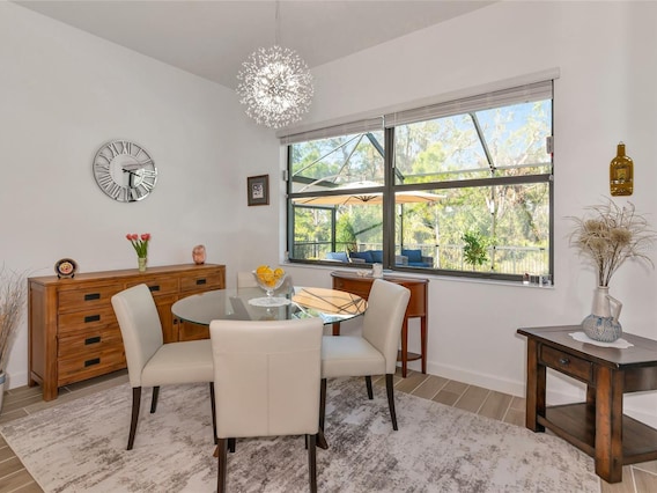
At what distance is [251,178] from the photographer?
14.5 feet

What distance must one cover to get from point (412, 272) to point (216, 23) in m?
2.80

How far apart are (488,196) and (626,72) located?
43.7 inches

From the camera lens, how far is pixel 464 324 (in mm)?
2975

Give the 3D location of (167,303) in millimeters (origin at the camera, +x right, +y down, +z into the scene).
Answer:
(-1516, 537, 3230)

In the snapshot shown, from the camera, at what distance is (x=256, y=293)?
105 inches

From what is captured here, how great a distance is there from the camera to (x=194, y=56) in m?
3.56

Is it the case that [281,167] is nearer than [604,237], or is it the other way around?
[604,237]

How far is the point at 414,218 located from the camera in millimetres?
3392

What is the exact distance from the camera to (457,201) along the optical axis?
124 inches

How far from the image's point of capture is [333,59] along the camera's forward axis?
369cm

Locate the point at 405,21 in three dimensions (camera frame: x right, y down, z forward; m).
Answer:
(0.65, -1.92, 3.04)

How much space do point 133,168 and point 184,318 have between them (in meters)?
2.28

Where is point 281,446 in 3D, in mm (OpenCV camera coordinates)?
(-268, 1127, 1977)

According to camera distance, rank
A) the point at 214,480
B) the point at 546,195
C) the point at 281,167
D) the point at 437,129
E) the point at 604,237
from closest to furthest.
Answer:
the point at 214,480, the point at 604,237, the point at 546,195, the point at 437,129, the point at 281,167

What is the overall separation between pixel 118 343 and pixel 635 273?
3818mm

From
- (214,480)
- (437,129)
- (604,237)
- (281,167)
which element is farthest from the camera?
(281,167)

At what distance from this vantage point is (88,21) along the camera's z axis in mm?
2915

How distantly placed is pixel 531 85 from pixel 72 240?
3938mm

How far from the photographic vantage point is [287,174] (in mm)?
4212

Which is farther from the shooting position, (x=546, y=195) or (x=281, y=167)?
(x=281, y=167)

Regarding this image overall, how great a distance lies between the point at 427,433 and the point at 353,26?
10.5 feet
